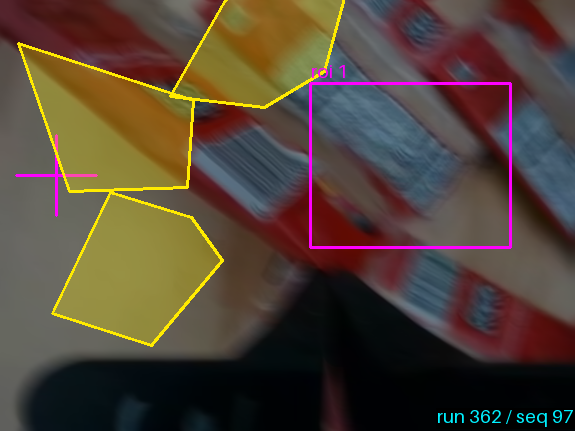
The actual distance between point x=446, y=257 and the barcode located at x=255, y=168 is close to 12.9cm.
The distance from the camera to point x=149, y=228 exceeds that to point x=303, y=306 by 9.9cm.
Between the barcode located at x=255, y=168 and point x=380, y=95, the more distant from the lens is point x=380, y=95.
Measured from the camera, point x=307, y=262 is 10.5cm away.
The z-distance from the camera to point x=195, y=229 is 18.2cm.
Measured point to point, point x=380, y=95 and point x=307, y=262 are 13.3cm apart.
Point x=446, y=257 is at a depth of 19.5cm.
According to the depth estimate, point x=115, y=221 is 17.5cm from the camera.
